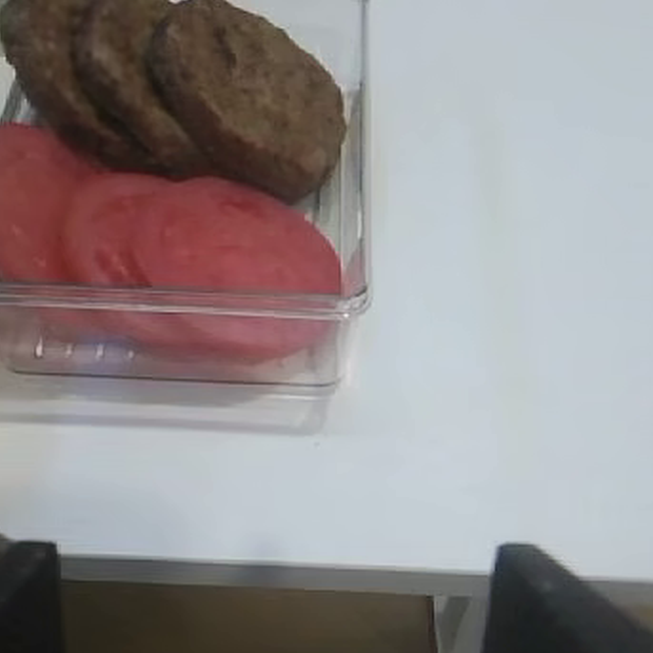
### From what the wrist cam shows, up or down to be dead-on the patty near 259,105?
Direction: up.

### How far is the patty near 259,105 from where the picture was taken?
The patty near 259,105 sits about 361 mm away.

